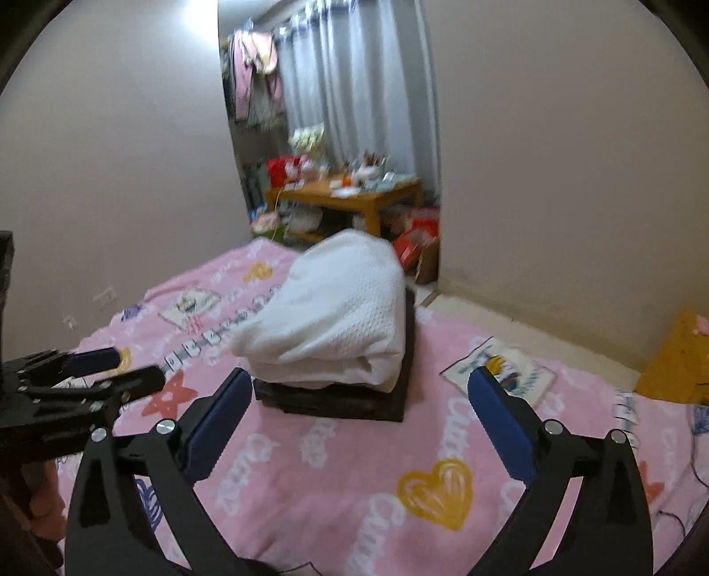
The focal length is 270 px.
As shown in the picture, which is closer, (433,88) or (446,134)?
(446,134)

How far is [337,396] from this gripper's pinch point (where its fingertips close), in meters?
0.315

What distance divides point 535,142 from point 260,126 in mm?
2074

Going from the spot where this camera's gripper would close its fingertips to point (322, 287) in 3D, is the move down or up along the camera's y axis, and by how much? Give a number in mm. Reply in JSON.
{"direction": "up", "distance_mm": 47}

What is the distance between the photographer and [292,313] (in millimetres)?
394

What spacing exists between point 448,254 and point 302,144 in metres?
1.370

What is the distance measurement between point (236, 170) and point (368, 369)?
1.809m

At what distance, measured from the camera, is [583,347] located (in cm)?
88.5

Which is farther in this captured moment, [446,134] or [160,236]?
[160,236]

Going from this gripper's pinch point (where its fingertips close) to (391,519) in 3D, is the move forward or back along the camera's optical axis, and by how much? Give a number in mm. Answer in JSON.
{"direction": "forward", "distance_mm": 144}

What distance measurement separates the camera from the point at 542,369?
42.3cm

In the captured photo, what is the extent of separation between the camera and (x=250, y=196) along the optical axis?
2366 millimetres

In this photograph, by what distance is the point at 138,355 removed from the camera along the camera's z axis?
0.571 m

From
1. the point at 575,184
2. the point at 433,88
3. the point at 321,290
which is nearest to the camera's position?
the point at 321,290

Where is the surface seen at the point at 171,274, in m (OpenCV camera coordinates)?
(-1.272, -0.133, 1.526)

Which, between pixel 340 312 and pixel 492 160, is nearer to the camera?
pixel 340 312

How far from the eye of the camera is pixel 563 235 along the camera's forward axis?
800 mm

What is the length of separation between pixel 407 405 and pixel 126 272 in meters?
1.803

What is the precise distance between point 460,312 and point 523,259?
0.397 meters

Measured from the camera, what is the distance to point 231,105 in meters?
1.564

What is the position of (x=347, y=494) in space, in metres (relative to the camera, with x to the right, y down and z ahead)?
(-0.015, 0.288, 0.312)

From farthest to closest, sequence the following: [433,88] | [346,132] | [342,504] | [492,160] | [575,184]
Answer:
[346,132], [433,88], [492,160], [575,184], [342,504]

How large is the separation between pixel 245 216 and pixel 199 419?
200.4cm

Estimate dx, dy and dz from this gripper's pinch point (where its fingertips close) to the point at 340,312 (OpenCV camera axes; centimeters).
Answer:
(-2.6, -1.1, 25.0)

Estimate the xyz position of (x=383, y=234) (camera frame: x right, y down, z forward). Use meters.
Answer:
(0.159, -0.367, 1.645)

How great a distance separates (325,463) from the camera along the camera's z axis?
1.167 ft

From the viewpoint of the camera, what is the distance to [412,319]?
60.1 centimetres
